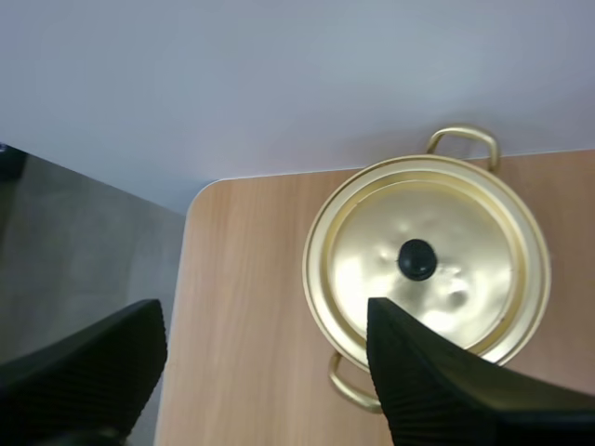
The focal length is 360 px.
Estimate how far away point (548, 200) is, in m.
0.32
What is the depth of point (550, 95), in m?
0.25
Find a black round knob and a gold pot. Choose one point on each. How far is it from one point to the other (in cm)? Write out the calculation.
Black round knob: pixel (418, 262), depth ≈ 24.7 cm
Gold pot: pixel (426, 232), depth ≈ 27.1 cm
Gap across the image ≈ 2.4 cm
Depth gap = 27.1 - 24.7 = 2.4 cm
Distance = √(gap across the image² + depth gap²) = √(2.4² + 2.4²) = 3.4 cm
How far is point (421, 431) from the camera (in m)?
0.07
